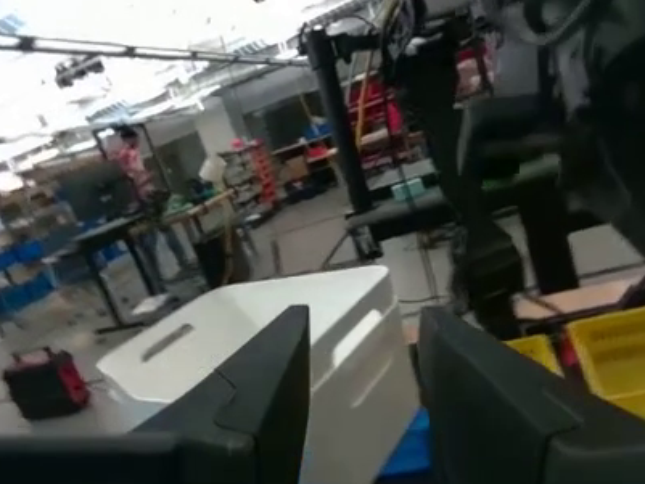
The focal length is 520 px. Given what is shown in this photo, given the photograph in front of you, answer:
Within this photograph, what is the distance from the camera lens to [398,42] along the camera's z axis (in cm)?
57.3

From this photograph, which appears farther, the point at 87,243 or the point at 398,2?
the point at 87,243

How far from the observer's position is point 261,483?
6.0 cm

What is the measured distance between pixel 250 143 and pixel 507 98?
4.86 m

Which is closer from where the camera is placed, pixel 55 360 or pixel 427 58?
pixel 427 58

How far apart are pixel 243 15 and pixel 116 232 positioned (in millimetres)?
2292

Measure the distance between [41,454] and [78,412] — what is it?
3591 millimetres

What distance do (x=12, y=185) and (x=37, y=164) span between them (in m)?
0.29

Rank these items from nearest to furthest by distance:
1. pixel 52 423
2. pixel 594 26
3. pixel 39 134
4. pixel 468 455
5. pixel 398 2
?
pixel 468 455 → pixel 594 26 → pixel 398 2 → pixel 52 423 → pixel 39 134

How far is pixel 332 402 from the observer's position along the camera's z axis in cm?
30.4

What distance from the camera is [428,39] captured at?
0.61 metres

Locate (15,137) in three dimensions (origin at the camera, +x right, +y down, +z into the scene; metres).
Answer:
(-2.740, -0.932, 4.575)

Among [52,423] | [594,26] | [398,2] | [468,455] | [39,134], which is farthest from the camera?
[39,134]

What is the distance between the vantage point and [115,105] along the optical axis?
4.70 meters

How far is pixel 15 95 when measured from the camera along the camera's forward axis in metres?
4.52

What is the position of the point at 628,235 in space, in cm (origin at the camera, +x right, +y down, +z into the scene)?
(16.3, -0.3, 27.8)

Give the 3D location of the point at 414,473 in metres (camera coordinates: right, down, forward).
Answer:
(0.091, 0.231, 0.521)

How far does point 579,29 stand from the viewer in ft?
0.96

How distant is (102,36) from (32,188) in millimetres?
1578

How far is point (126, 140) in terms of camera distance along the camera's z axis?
15.633ft

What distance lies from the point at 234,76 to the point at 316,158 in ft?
3.62

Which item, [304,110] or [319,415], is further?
[304,110]

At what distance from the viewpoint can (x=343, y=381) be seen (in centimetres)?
31.2
